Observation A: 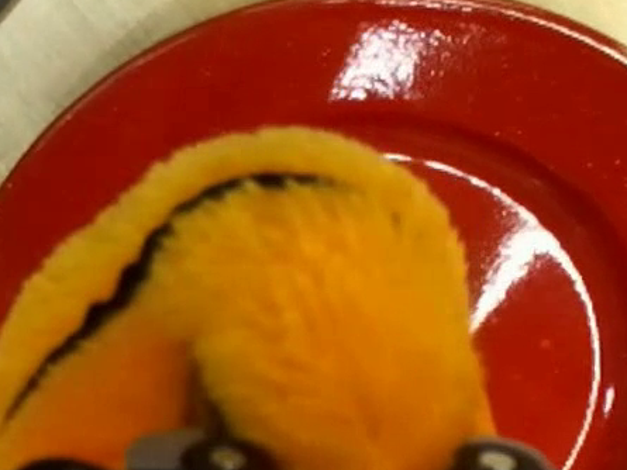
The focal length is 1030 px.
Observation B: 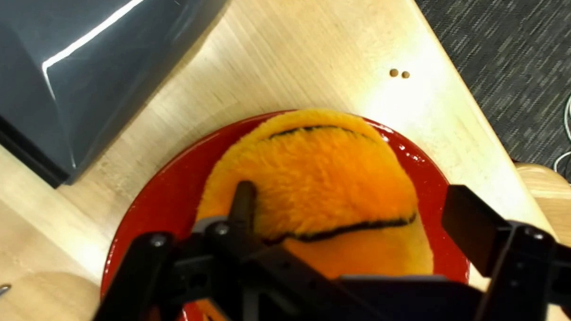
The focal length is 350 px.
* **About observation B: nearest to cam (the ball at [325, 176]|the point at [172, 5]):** ball at [325, 176]
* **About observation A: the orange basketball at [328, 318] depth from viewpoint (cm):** 16
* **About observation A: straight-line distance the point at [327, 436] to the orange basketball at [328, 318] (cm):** 2
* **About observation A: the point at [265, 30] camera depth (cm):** 29
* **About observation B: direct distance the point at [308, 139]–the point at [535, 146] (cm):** 170
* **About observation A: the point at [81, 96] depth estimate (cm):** 31
